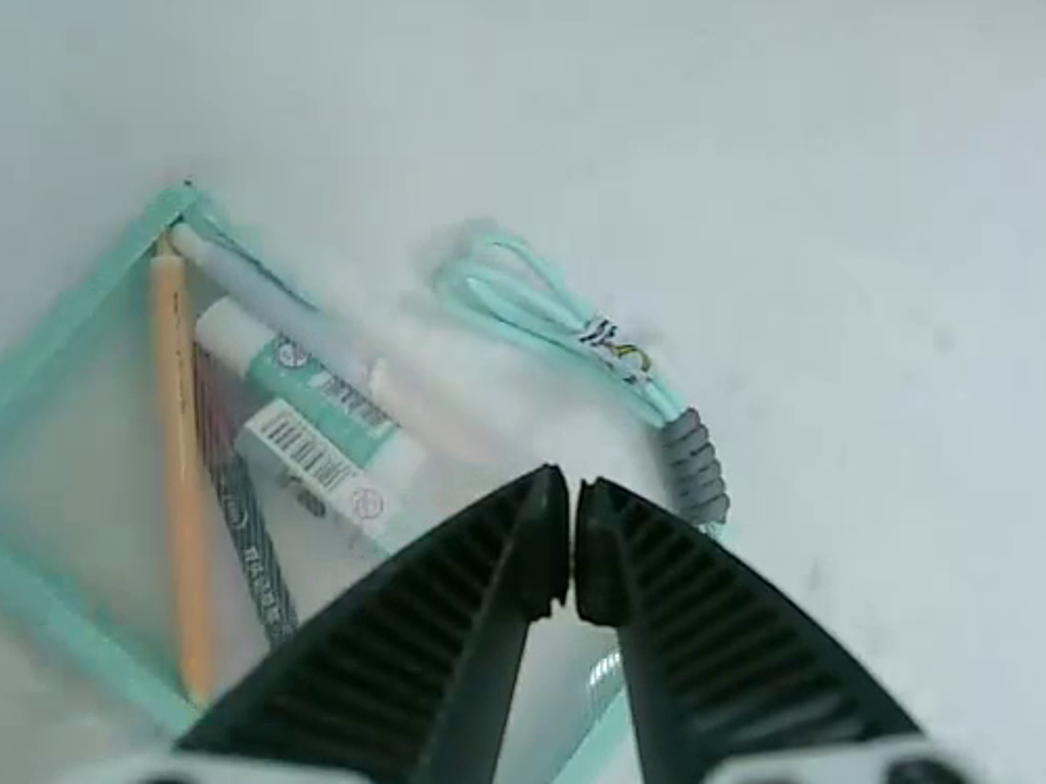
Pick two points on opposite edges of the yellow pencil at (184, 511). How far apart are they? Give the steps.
True size ≈ 14.7 cm
Edges: (165, 237), (198, 704)
Apparent size = √((198 − 165)² + (704 − 237)²) = 468 px
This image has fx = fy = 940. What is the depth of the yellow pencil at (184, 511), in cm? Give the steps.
Depth = focal length × true size / apparent size = 940 × 14.7 / 468 = 29.5 cm
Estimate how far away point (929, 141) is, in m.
0.358
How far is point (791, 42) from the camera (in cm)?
35.8
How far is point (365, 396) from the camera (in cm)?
30.8
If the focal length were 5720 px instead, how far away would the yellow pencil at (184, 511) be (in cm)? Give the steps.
Depth = focal length × true size / apparent size = 5720 × 14.7 / 468 = 179.7 cm
